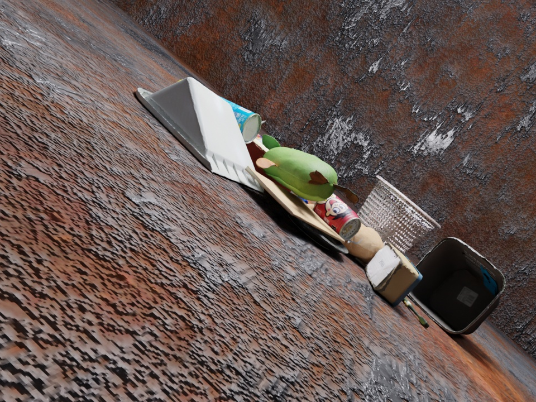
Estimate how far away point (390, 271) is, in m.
1.032
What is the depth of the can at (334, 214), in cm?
109.9
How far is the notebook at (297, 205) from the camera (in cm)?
99.4
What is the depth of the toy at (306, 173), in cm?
106.5
